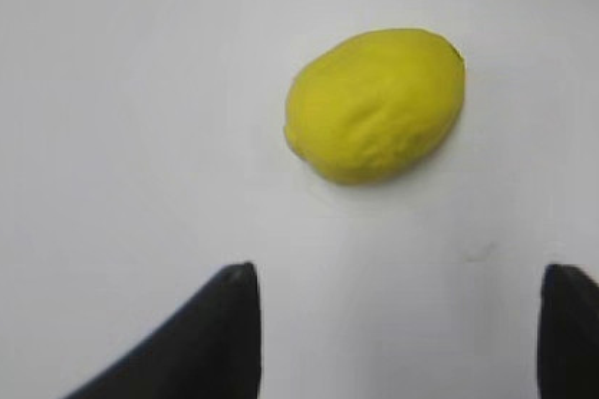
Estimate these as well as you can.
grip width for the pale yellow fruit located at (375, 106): 8.5 cm.
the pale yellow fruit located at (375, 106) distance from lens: 29.3 cm.
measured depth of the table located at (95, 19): 36.7 cm.
